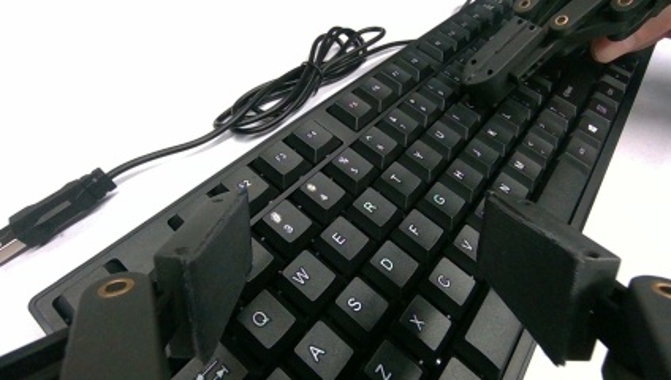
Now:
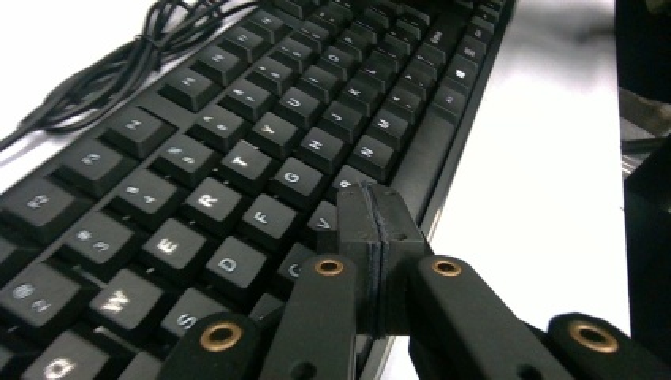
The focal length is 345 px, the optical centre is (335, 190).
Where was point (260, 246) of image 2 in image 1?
[413, 253]
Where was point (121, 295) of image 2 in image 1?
[304, 270]
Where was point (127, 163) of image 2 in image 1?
[304, 165]
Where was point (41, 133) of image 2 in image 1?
[229, 132]
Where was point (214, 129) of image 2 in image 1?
[374, 147]
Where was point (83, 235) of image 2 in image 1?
[276, 216]
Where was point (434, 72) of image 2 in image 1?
[566, 123]
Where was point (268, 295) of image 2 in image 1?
[420, 297]
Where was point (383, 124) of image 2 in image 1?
[519, 165]
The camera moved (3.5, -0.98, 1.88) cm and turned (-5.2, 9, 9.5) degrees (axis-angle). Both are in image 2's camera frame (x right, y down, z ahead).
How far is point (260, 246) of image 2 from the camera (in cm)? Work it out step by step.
Same point in image 1: (413, 253)
Lens distortion: small
With the camera's turn undone = (413, 253) rotated by (5.2, -9, -9.5) degrees = (364, 211)
Shift in x = 364 − 260 = 104 px
Pixels from centre = 364 − 335 = 29 px
Depth = (focal length × move right − pixels from centre × move ahead) / shift = (345 × 3.5 − 29 × 1.88) / 104 = (1207.5 − 54.52) / 104 = 1152.98 / 104 = 11.1 cm
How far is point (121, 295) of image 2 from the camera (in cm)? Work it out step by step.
Same point in image 1: (304, 270)
Lens distortion: small
With the camera's turn undone = (304, 270) rotated by (5.2, -9, -9.5) degrees = (261, 248)
Shift in x = 261 − 121 = 140 px
Pixels from centre = 261 − 335 = -74 px
Depth = (focal length × move right − pixels from centre × move ahead) / shift = (345 × 3.5 − (-74) × 1.88) / 140 = (1207.5 − (-139.12)) / 140 = 1346.62 / 140 = 9.6 cm
